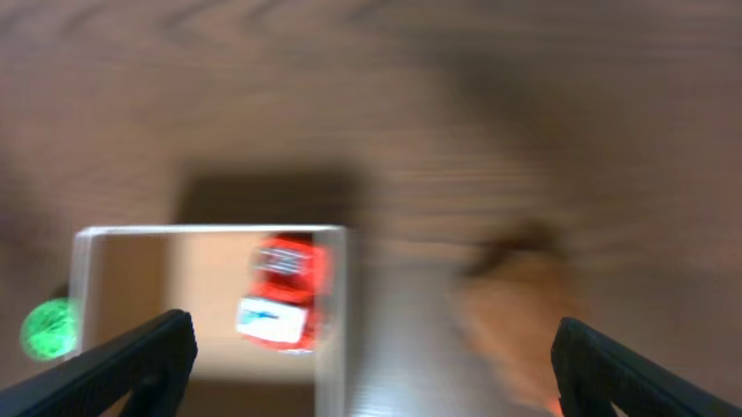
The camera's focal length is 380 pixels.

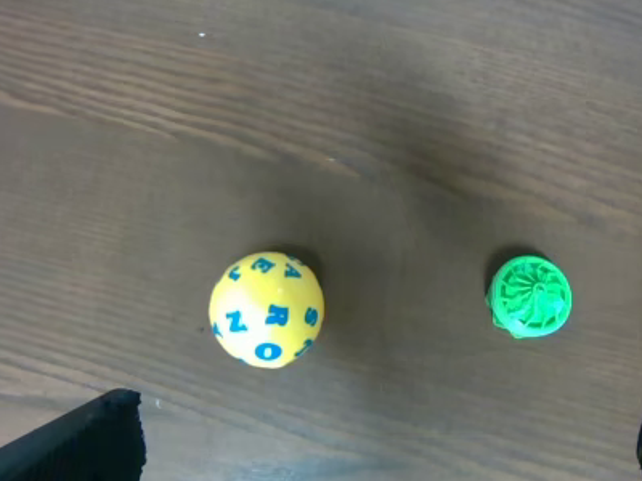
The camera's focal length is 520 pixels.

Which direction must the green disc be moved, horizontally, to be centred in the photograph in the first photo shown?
right
